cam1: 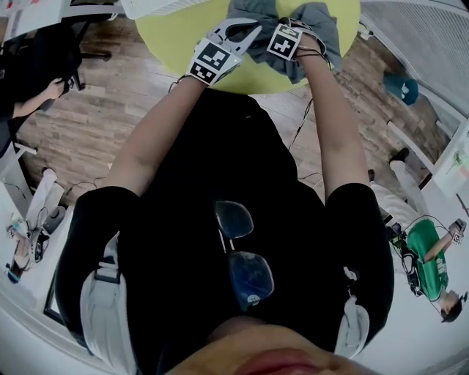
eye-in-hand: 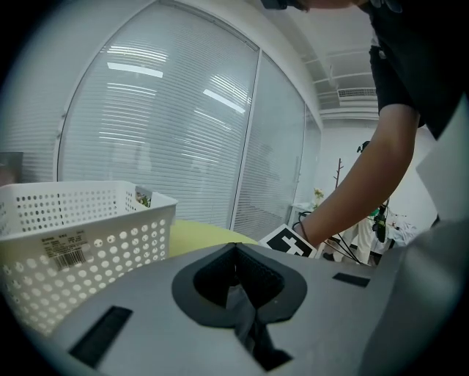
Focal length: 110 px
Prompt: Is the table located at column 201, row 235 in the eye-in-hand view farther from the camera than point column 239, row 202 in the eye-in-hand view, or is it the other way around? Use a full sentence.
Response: Measured from the camera, the farther of the table located at column 201, row 235 in the eye-in-hand view and point column 239, row 202 in the eye-in-hand view is point column 239, row 202 in the eye-in-hand view.

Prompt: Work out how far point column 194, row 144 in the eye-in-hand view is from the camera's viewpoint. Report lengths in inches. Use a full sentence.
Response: In camera coordinates, point column 194, row 144 in the eye-in-hand view has a depth of 23.1 in.

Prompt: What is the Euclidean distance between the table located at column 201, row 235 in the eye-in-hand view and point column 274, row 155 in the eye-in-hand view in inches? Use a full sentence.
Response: The segment joining the table located at column 201, row 235 in the eye-in-hand view and point column 274, row 155 in the eye-in-hand view has a length of 37.3 in.

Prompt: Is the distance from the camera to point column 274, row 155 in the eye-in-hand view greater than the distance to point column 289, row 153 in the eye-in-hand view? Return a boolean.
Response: false

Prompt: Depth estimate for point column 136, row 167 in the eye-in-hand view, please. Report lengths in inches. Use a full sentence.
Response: The distance between the camera and point column 136, row 167 in the eye-in-hand view comes out to 17.0 in.

